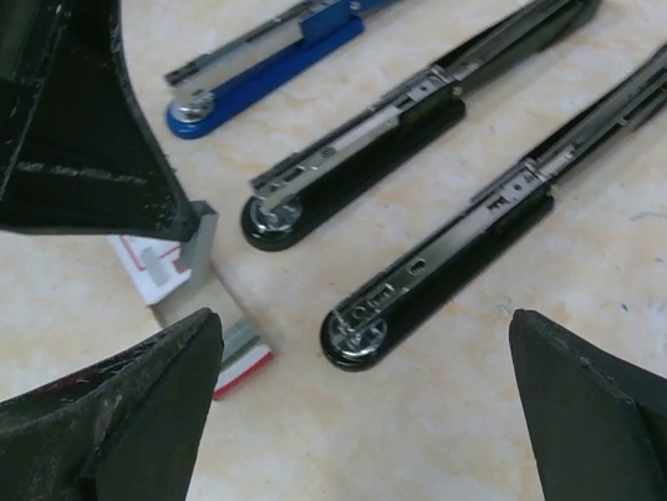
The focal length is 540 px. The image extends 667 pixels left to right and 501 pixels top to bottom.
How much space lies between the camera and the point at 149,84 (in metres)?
0.390

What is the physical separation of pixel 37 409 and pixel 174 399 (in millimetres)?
34

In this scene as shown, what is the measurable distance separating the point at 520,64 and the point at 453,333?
0.636ft

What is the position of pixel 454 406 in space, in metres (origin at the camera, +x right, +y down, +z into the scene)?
(0.060, 0.076, 0.260)

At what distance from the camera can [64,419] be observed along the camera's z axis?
79 millimetres

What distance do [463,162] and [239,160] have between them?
14.0 centimetres

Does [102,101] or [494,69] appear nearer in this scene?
[102,101]

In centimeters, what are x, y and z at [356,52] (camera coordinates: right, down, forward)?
(1.7, -13.8, 37.5)

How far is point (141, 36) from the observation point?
414 mm

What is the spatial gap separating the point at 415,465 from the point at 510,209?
0.445 ft

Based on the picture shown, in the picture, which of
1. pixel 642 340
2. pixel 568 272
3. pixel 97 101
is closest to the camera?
pixel 97 101

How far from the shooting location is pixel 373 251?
305mm

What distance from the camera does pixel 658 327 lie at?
0.853ft

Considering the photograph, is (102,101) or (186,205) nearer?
(102,101)

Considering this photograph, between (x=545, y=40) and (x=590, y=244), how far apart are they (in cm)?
14.7

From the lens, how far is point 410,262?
269 millimetres

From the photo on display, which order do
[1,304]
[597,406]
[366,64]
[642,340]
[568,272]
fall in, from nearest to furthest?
[597,406] → [642,340] → [568,272] → [1,304] → [366,64]

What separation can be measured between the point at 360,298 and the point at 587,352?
163 mm

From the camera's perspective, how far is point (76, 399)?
0.088 meters

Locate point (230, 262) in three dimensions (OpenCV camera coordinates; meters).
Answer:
(-0.058, 0.007, 0.315)

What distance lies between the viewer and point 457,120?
331 mm

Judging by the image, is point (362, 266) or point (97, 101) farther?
point (362, 266)

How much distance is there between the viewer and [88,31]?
16.2 cm
